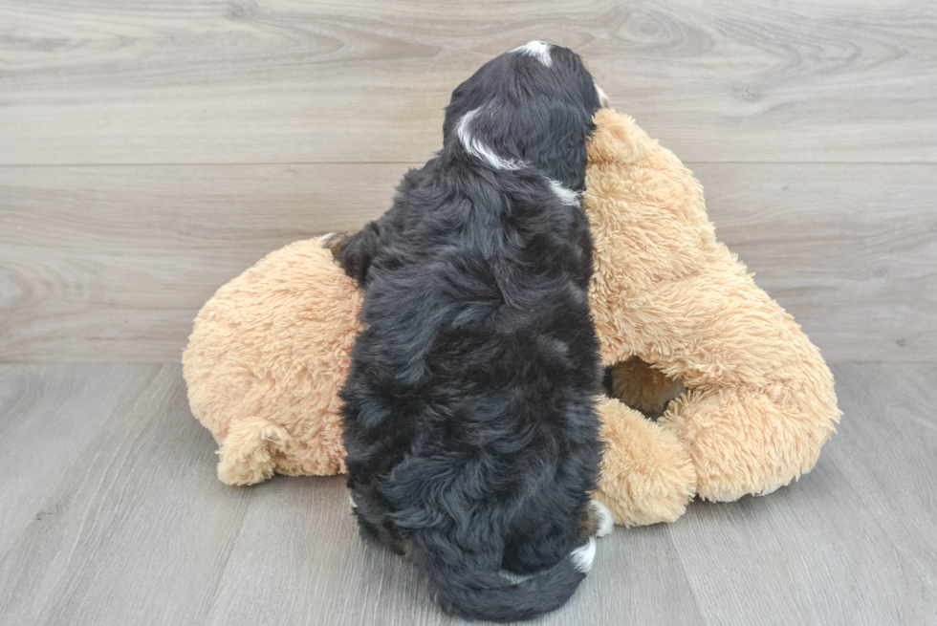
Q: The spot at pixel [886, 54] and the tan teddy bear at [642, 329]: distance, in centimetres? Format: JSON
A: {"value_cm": 31.7}
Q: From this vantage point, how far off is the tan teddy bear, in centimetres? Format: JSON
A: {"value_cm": 69.5}
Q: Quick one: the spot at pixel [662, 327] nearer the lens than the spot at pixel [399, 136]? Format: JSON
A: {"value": true}
